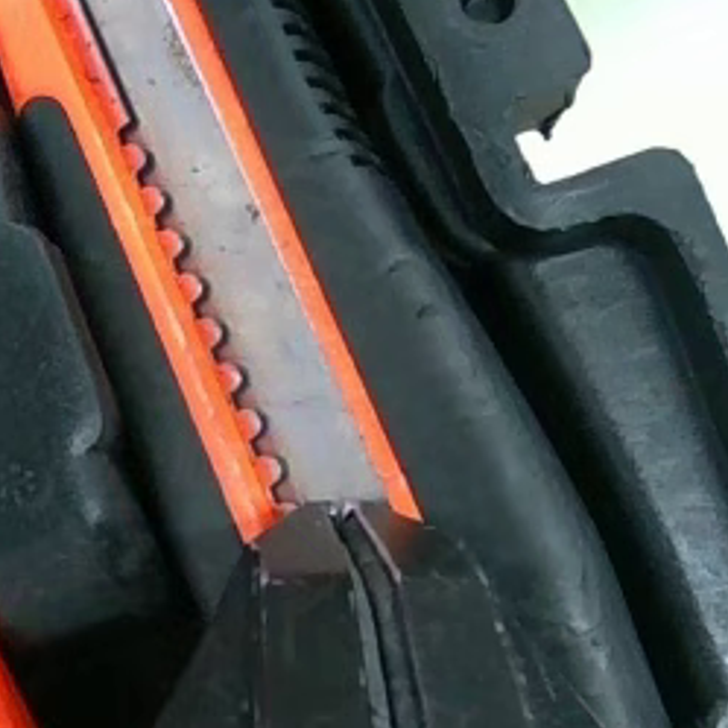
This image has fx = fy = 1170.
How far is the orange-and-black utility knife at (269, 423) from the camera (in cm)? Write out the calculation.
Real span: about 3.0 cm
Edges: (153, 487), (469, 314)
Span in the image = sqrt((469 - 153)^2 + (487 - 314)^2) = 360 px
Distance from the camera = focal length * real span / span in the image = 1170 * 3.0 / 360 = 9.8 cm
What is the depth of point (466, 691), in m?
0.069
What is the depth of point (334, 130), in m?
0.096
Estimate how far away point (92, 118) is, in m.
0.101
